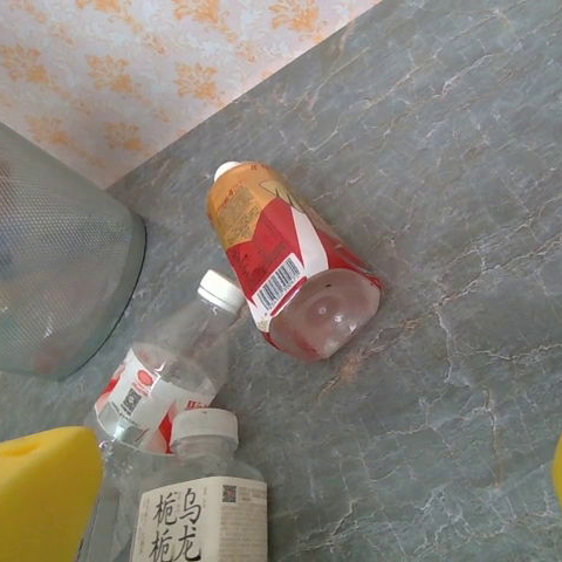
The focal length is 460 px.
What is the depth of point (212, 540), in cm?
22.3
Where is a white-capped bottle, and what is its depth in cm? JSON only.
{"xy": [201, 508], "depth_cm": 23.6}
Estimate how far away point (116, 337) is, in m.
0.45
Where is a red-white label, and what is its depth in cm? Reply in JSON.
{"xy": [145, 403], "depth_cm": 28.1}
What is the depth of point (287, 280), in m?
0.24
